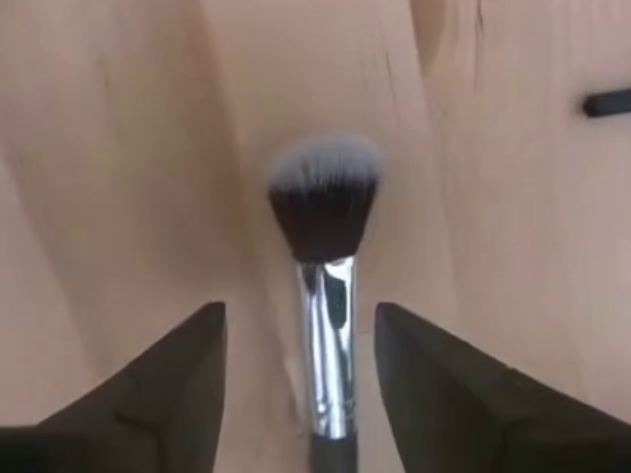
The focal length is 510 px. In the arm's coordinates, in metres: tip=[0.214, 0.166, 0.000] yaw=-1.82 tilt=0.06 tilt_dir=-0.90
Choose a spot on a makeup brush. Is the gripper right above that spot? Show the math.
Makeup brush: pixel (326, 173)
Spot straight below the gripper: (300, 305)
Offset right in the picture ≈ 0.004 m
Offset up in the picture ≈ 0.031 m
Picture right, in the arm's axes = (cos(yaw), sin(yaw)) = (cos(-1.82), sin(-1.82)) = (-0.247, -0.969)
Picture up, in the arm's axes = (-sin(yaw), cos(yaw)) = (0.969, -0.247)
Move = offset right × picture right + offset up × picture up = 0.004 × (-0.247, -0.969) + 0.031 × (0.969, -0.247) = (0.029, -0.012) m
Goal = tip + move = (0.214, 0.166) + (0.029, -0.012) = (0.243, 0.154) m
Length of the move = √(0.029² + (-0.012)²) = 0.031 m
Lined up (within 0.02 m)? 0.031 ≥ 0.02, so no
